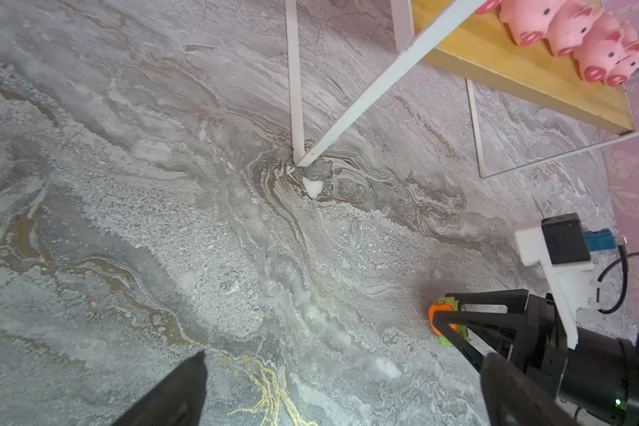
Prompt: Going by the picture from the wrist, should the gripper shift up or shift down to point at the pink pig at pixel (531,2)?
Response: I'd say up.

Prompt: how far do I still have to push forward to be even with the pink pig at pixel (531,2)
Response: The pink pig at pixel (531,2): 5.2 inches.

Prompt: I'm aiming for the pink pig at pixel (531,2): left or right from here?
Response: I'm going with right.

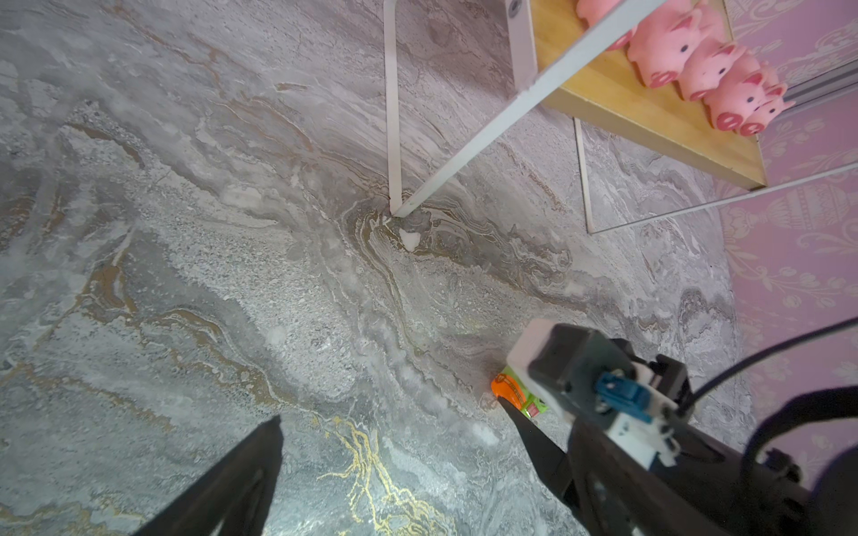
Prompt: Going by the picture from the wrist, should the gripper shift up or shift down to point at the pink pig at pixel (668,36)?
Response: I'd say up.

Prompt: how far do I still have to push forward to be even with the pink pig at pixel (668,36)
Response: The pink pig at pixel (668,36): 4.7 inches.

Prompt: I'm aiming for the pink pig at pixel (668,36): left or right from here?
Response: I'm going with right.

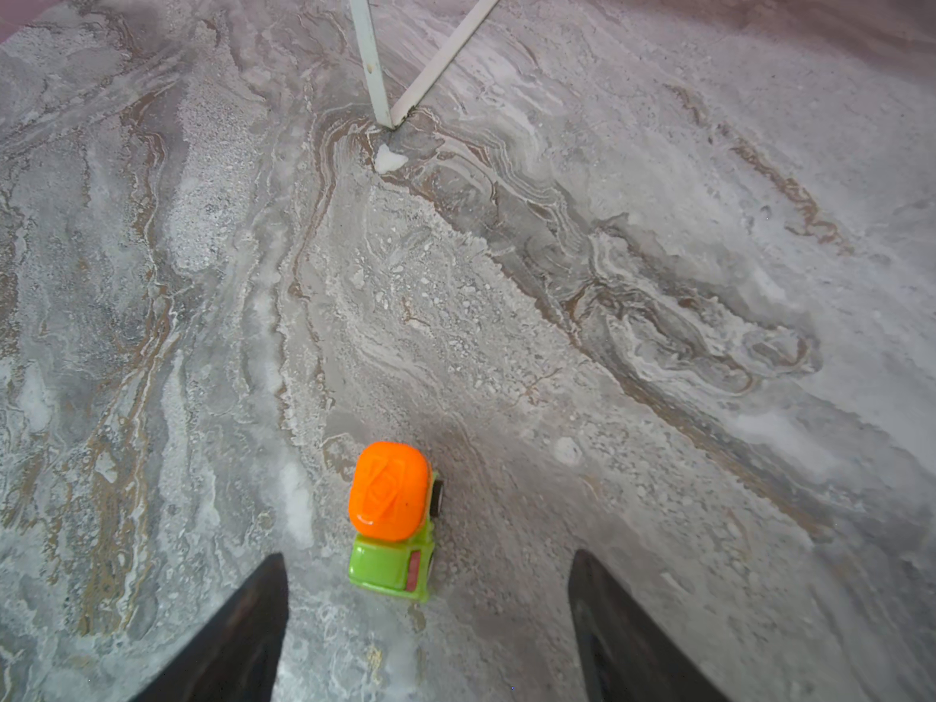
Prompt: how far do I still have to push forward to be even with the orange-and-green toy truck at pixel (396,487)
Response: The orange-and-green toy truck: 1.4 inches.

